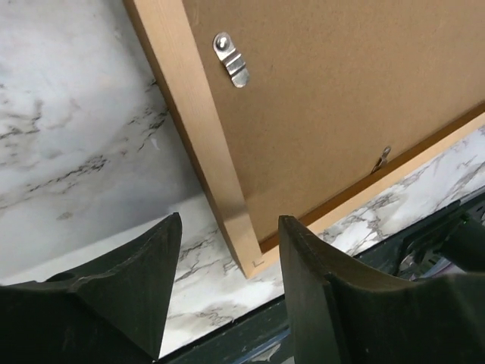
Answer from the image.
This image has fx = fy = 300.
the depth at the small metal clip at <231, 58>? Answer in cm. Close to 12 cm.
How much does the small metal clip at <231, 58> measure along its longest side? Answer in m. Somewhere around 0.02 m.
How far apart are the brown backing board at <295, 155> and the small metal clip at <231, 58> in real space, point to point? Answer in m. Around 0.07 m.
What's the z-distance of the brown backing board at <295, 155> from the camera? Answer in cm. Estimated at 17 cm.
